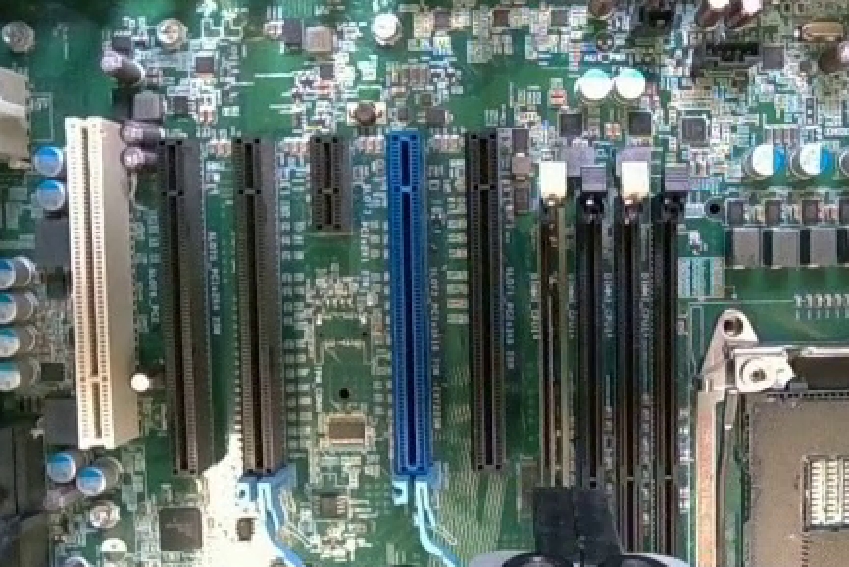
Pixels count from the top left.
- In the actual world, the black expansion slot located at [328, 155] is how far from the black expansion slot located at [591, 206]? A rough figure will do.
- about 71mm
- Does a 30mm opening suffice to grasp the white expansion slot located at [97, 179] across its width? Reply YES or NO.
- YES
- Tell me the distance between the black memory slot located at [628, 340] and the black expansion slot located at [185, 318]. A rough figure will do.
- about 120mm
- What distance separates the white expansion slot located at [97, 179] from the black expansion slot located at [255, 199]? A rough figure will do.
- about 40mm
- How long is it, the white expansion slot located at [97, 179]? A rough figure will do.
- about 85mm
